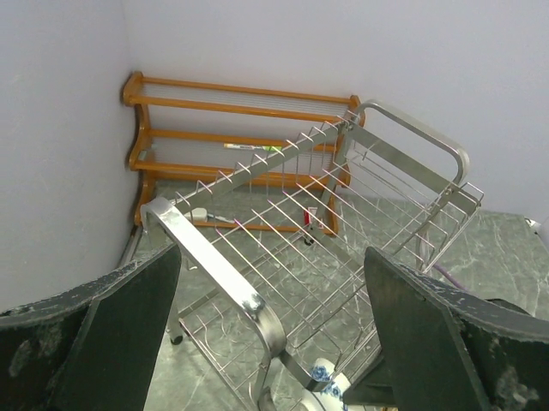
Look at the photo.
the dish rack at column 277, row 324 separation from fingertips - 14.4 cm.
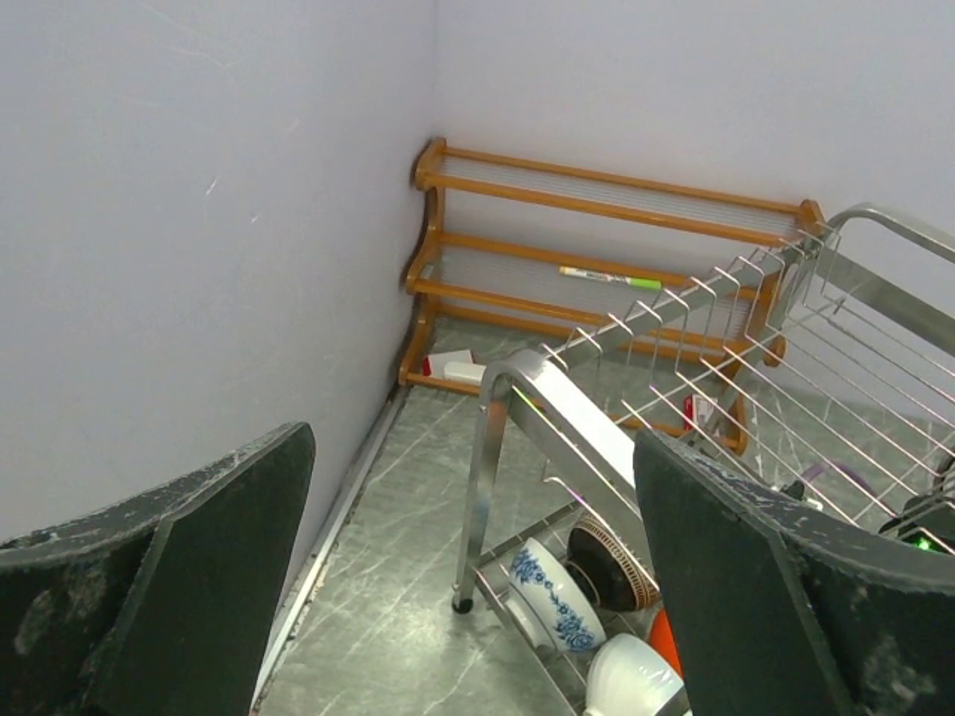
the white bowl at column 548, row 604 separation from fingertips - 42.2 cm.
